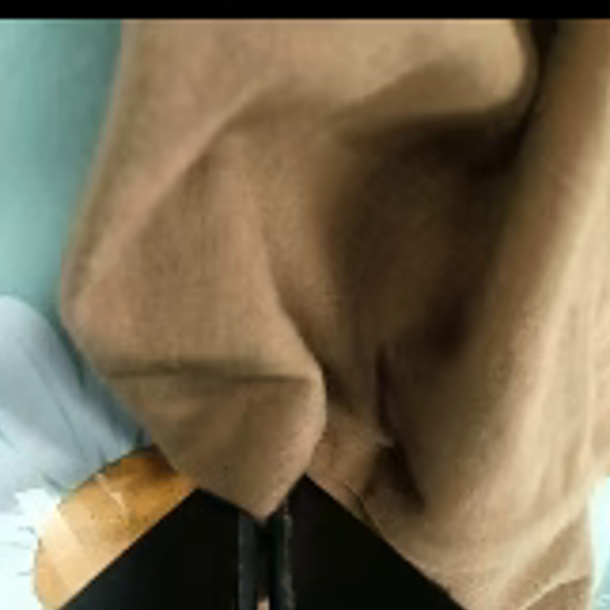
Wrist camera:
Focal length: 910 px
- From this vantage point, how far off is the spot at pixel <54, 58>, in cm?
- 10.9 cm
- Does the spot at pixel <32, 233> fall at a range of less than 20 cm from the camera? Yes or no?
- Yes
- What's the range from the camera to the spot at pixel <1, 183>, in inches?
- 4.4 in
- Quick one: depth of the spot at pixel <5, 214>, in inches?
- 4.5 in
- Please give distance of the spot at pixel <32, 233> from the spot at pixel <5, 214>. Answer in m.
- 0.005 m
